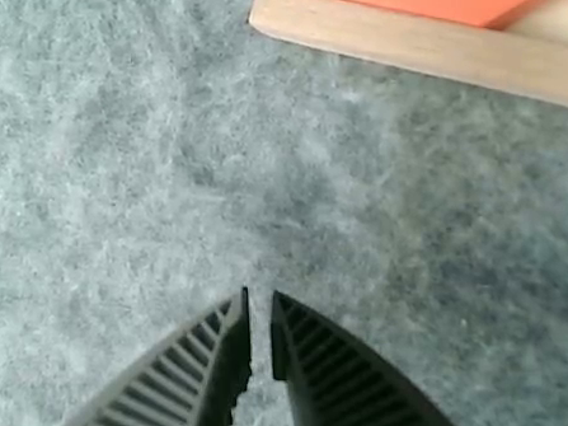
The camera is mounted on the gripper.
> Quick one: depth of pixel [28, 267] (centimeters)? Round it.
19 centimeters or so.
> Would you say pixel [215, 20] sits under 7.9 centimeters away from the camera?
no
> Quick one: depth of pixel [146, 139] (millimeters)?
The depth is 171 millimeters.
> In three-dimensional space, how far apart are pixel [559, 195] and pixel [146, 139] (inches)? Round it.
It's about 4 inches.
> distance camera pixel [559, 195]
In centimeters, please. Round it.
12 centimeters from the camera.
